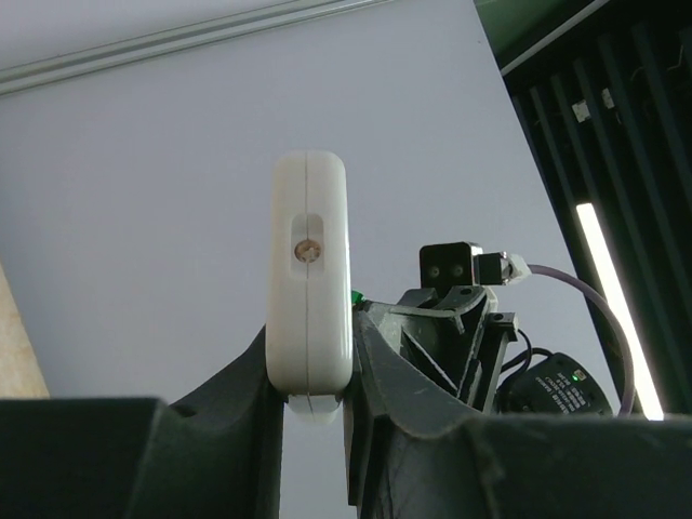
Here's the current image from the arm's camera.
Depth to the remote at (309, 281), please. Use cm. A rough figure will do. Answer: 9 centimetres
Does the camera see the surface at (561, 69) from a shorter distance than the surface at (127, 95)? (yes/no) Answer: No
More than 66 centimetres between the camera and the surface at (322, 57)? (yes/no) Answer: Yes
So which is further, the surface at (141, 438) or the surface at (548, 26)? Answer: The surface at (548, 26)
Does the surface at (18, 94) lie beyond 40 centimetres of the camera? (yes/no) Answer: Yes
The surface at (275, 51) is how far from the camera? Use cm. A rough figure will do. Answer: 83 centimetres
